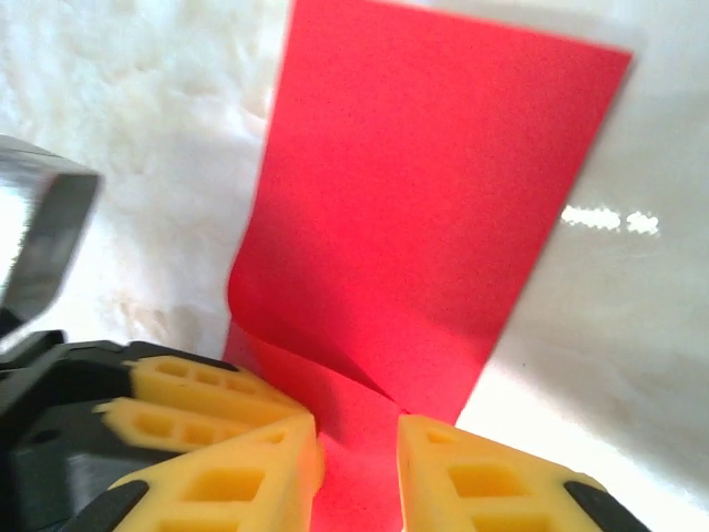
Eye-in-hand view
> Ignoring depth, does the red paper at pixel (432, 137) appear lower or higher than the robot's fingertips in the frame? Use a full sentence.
The red paper at pixel (432, 137) is higher in the frame.
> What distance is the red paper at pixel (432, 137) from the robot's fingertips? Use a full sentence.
The distance from the fingertips to the red paper is 73 mm.
